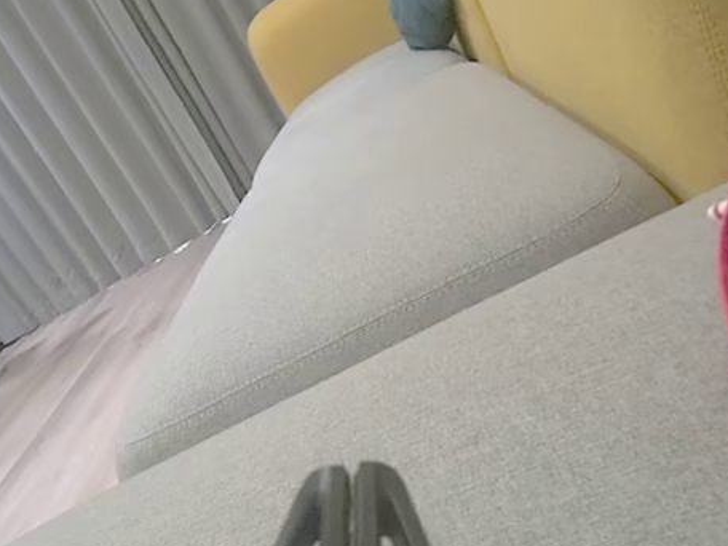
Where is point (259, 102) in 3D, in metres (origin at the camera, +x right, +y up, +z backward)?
(-0.488, 0.771, -3.869)

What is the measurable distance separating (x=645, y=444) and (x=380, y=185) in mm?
674

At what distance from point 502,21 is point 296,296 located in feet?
2.51

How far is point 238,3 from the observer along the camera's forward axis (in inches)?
147.87

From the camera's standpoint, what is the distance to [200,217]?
4.02 m

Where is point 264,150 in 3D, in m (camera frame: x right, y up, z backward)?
(-0.475, 0.564, -3.914)

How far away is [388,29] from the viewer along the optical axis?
2.86m

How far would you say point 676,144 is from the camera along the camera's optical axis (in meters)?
0.65

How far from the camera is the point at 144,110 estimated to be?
3879mm

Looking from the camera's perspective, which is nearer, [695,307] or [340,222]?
[695,307]

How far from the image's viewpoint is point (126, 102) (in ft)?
12.71

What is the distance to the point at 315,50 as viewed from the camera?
2.94m

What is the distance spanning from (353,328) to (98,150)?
11.659ft

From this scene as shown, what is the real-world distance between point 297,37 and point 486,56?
4.388 ft

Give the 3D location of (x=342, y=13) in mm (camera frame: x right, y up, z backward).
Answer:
(-75, 860, -2877)

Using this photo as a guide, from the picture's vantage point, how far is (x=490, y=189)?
2.427ft

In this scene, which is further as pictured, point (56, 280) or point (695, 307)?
point (56, 280)

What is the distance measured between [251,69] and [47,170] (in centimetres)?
111.8

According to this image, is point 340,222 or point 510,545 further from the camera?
point 340,222

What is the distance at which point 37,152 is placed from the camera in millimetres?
3940

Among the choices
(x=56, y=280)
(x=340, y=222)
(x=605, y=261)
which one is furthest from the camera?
(x=56, y=280)

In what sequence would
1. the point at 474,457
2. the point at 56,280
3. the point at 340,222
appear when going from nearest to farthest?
1. the point at 474,457
2. the point at 340,222
3. the point at 56,280

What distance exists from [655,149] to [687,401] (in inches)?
18.27
